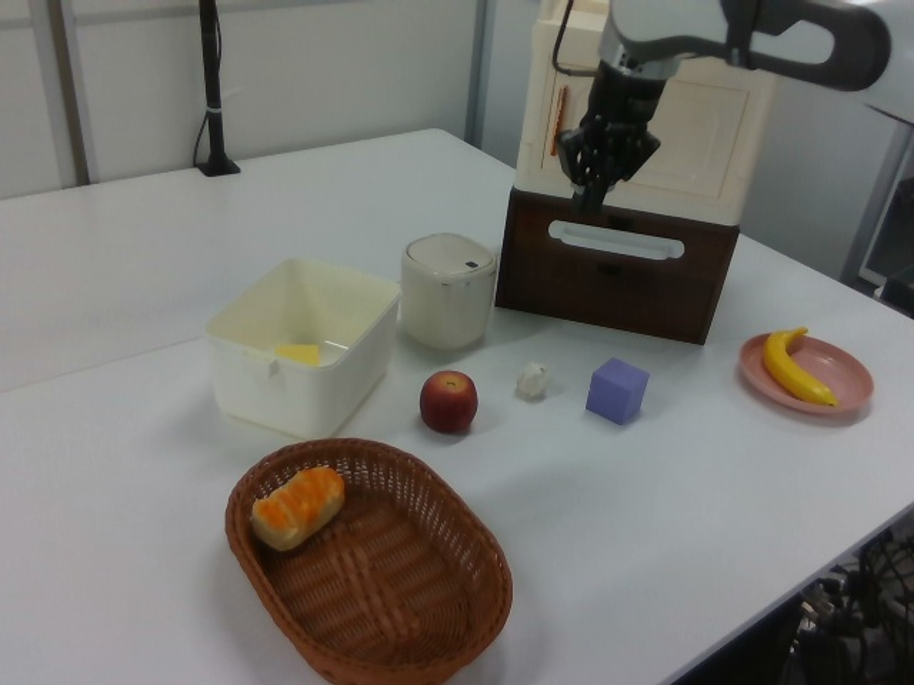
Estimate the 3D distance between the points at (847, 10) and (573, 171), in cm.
38.2
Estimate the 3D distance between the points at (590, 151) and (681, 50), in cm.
24.1
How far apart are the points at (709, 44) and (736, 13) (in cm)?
3.3
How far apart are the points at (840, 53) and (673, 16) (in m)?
0.14
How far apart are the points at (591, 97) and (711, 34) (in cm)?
24.5
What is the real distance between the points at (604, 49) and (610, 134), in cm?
9.7
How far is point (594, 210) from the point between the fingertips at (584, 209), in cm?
1.2
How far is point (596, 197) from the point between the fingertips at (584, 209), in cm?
1.9
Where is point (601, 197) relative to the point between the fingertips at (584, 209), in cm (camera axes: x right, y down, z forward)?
1.8, -1.1, -1.6
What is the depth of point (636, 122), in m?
0.93
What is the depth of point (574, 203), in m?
1.02
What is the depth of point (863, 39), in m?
0.63
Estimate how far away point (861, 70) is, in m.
0.63
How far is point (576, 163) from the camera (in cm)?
96.9
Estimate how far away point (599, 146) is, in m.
0.97
